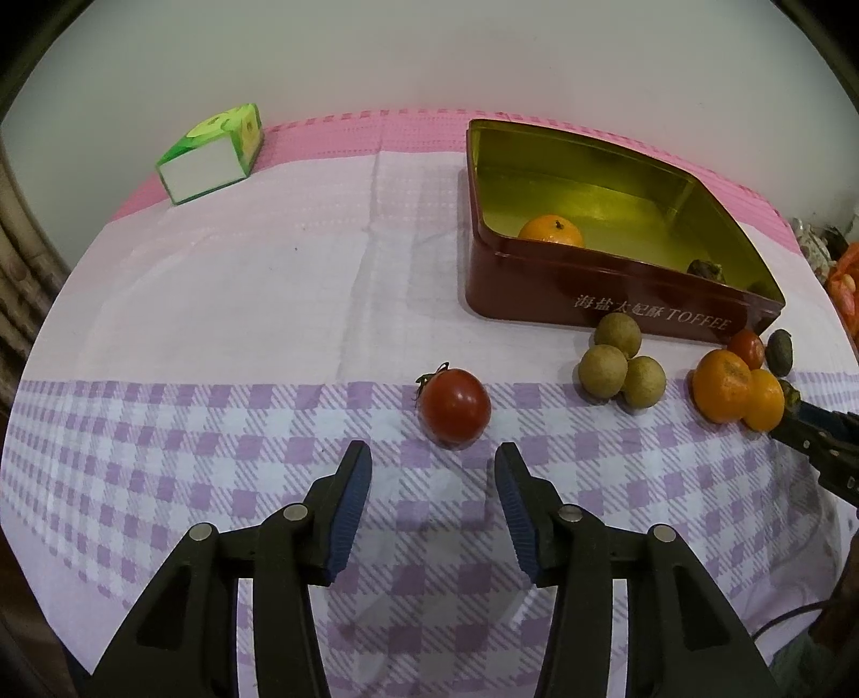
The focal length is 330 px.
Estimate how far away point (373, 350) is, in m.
0.160
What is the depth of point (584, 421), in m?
0.141
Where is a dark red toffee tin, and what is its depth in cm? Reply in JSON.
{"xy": [618, 304], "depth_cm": 15.1}
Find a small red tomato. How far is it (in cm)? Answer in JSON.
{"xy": [455, 407], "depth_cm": 12.2}
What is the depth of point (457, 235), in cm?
20.6
